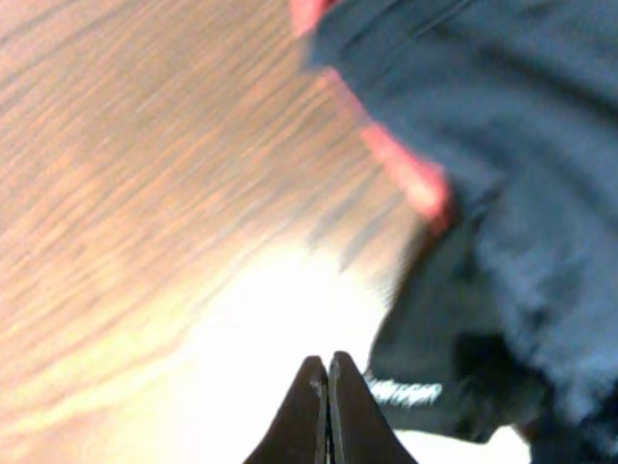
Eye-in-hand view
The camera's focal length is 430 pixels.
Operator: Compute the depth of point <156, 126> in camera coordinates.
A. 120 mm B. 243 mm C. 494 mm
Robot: B
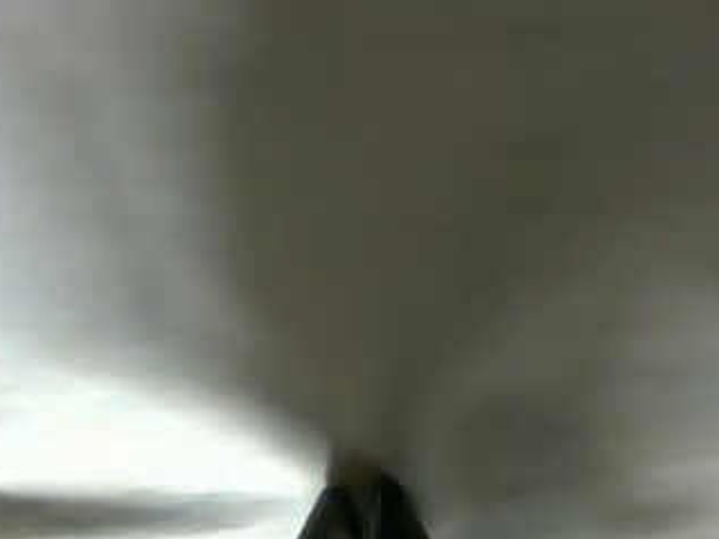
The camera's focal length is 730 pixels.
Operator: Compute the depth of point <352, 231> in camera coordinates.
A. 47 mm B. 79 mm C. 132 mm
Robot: B
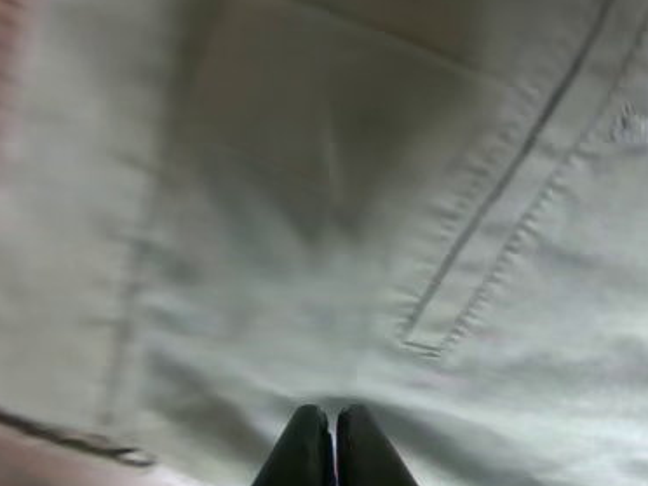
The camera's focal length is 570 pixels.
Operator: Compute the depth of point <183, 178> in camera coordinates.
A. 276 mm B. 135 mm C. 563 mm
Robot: B
